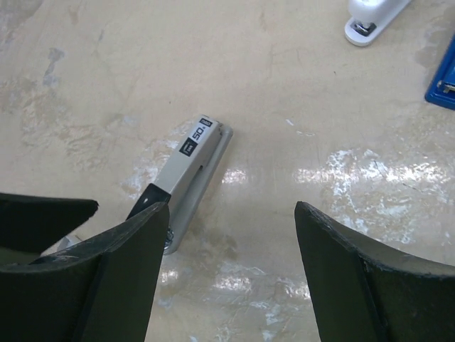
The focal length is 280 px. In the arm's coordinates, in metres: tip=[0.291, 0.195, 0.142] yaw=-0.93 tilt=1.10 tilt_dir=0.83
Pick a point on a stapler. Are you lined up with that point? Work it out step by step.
Stapler: at (180, 184)
Spot straight below the gripper: (279, 218)
Gap right in the picture ≈ -0.079 m
Gap up in the picture ≈ 0.029 m
Picture right, in the arm's axes = (cos(yaw), sin(yaw)) = (cos(-0.93), sin(-0.93)) = (0.598, -0.802)
Picture up, in the arm's axes = (-sin(yaw), cos(yaw)) = (0.802, 0.598)
Move = gap right · picture right + gap up · picture up = -0.079 · (0.598, -0.802) + 0.029 · (0.802, 0.598) = (-0.024, 0.081) m
Goal = tip + move = (0.291, 0.195) + (-0.024, 0.081) = (0.267, 0.276) m
Distance to move = √((-0.024)² + 0.081²) = 0.084 m
Lined up (within 0.02 m)? 0.084 ≥ 0.02, so no
